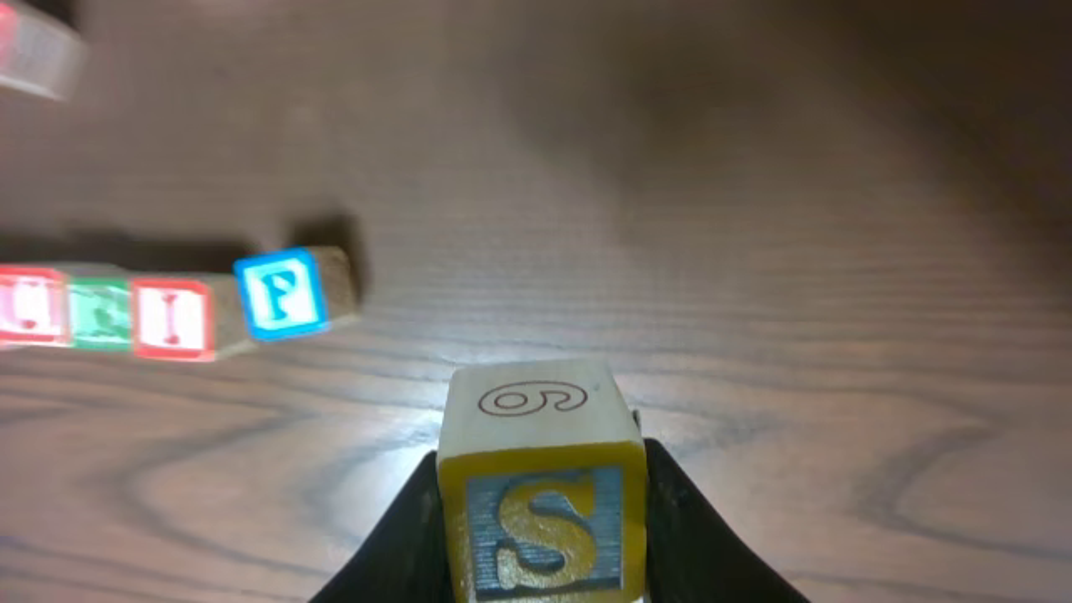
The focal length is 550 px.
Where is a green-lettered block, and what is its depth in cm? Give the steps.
Location: (97, 293)
Edge pixels: (99, 278), (99, 349)
Apparent span = 349 - 278 = 71 px
Real span ≈ 2.7 cm
Distance from the camera = focal length × real span / apparent span = 550 × 2.7 / 71 = 20.9 cm
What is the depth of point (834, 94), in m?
0.201
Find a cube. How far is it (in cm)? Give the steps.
Location: (36, 325)
Edge pixels: (35, 267), (35, 344)
Apparent span = 344 - 267 = 77 px
Real span ≈ 3.0 cm
Distance from the camera = focal length × real span / apparent span = 550 × 3.0 / 77 = 21.4 cm
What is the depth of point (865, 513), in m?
0.216
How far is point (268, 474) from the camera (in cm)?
24.0
